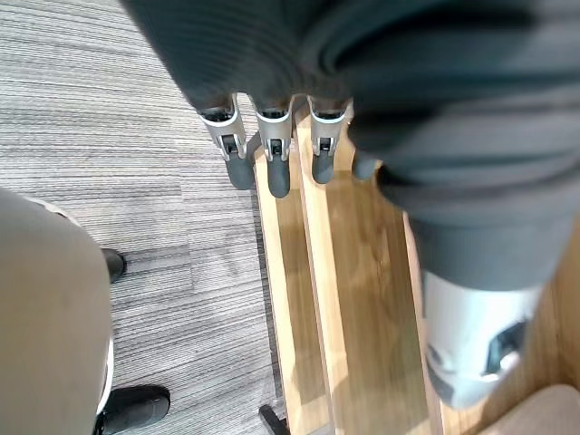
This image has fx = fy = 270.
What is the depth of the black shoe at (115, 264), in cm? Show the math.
True size ≈ 4.8 cm
Edge pixels: (112, 250), (119, 277)
Apparent size = sqrt((119 - 112)^2 + (277 - 250)^2) = 28 px
Depth = focal length * true size / apparent size = 270 * 4.8 / 28 = 46.3 cm
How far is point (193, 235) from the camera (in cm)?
54.8
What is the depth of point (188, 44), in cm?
6.6
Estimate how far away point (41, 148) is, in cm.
45.8
